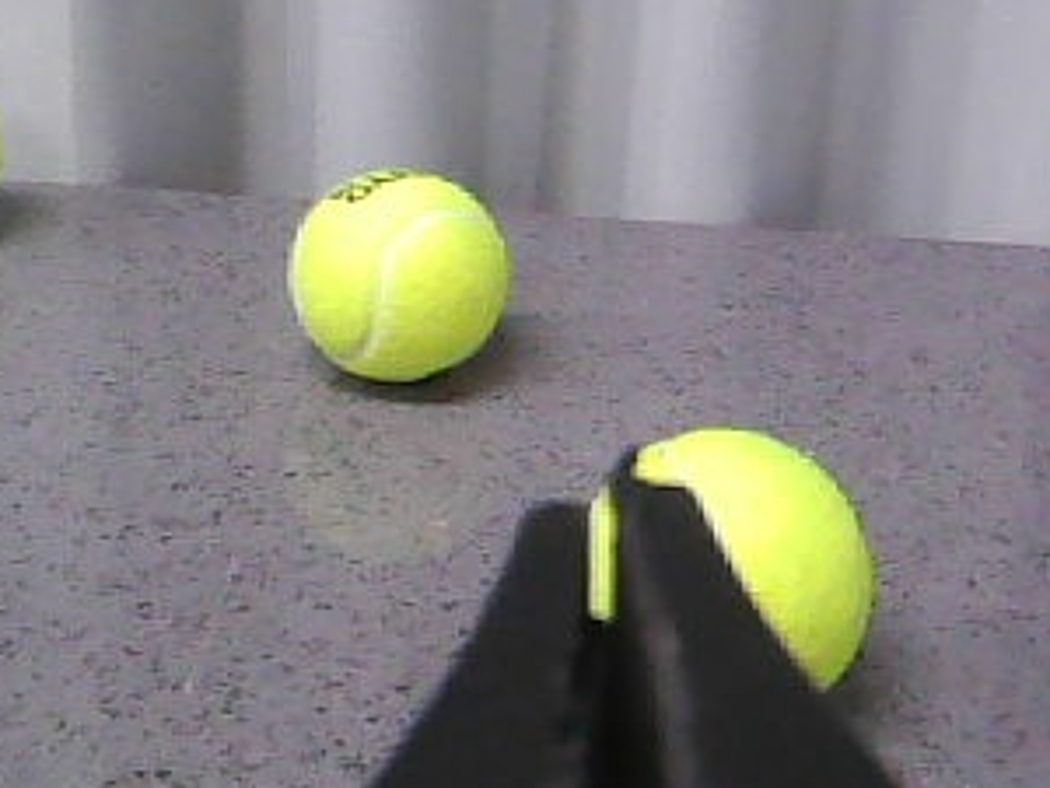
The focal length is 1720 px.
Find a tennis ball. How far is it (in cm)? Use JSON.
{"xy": [400, 274], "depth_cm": 51.3}
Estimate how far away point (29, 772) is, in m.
0.370
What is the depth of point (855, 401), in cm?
55.6
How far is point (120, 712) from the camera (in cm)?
38.9
